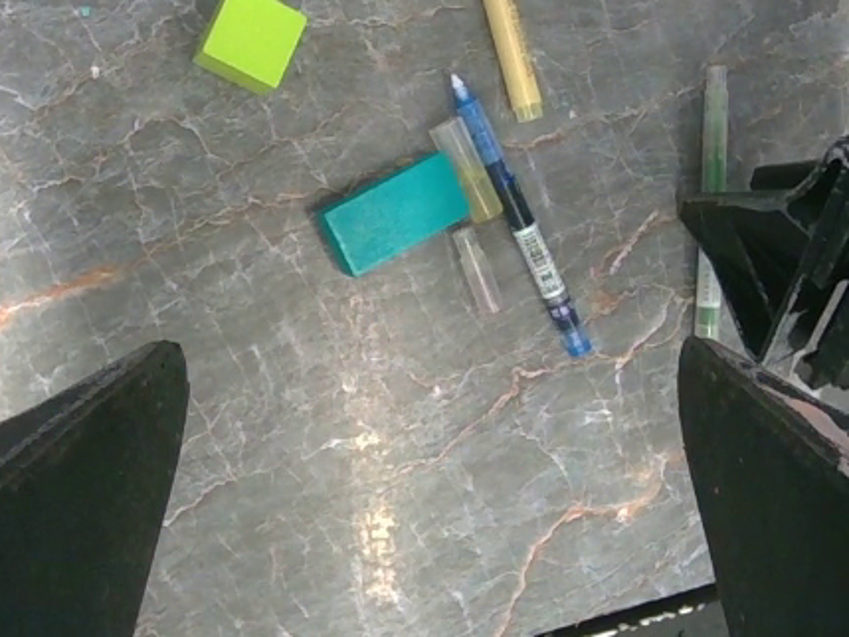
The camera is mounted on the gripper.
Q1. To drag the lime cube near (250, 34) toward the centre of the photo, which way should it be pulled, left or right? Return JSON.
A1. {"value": "right"}

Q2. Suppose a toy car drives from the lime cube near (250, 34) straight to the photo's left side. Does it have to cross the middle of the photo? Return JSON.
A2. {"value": "no"}

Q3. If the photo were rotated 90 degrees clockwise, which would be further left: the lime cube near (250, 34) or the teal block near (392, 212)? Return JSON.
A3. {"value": "the teal block"}

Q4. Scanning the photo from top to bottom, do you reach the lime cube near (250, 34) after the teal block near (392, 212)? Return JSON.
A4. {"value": "no"}

